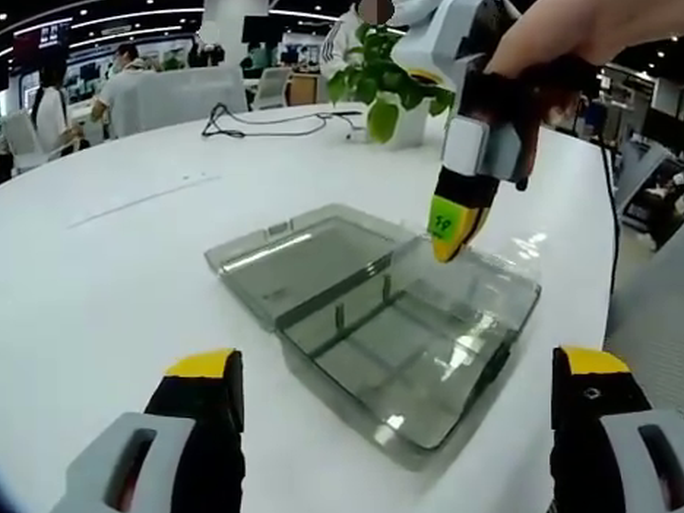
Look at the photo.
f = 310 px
Calculate the distance from the spot at pixel <379, 119> to the box at <402, 358>.
A. 53.6 centimetres B. 28.0 centimetres C. 14.7 centimetres
A. 53.6 centimetres
depth of the spot at pixel <379, 119>
A. 60.2 centimetres B. 35.0 centimetres
A. 60.2 centimetres
Farther one, the spot at pixel <556, 218> or the box at <402, 358>?
A. the spot at pixel <556, 218> B. the box at <402, 358>
A. the spot at pixel <556, 218>
